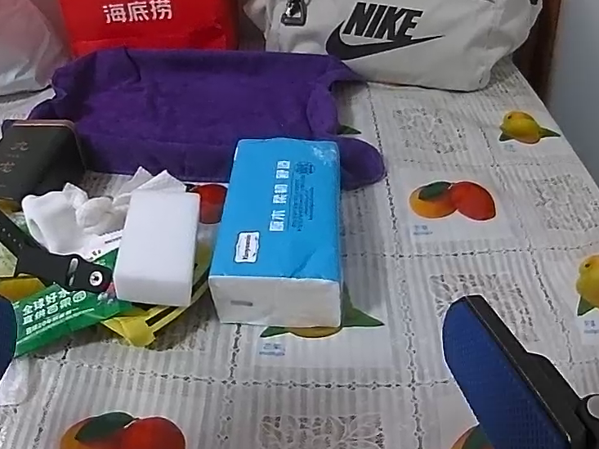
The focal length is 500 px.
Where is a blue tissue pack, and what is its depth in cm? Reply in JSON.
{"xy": [276, 266], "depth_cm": 32.4}
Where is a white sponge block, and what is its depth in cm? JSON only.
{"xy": [154, 262], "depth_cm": 32.5}
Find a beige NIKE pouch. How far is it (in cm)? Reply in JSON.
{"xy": [404, 3], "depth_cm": 56.0}
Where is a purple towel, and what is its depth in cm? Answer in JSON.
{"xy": [176, 110], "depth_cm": 59.5}
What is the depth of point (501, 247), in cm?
37.9
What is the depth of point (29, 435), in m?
0.284
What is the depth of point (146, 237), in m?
0.339
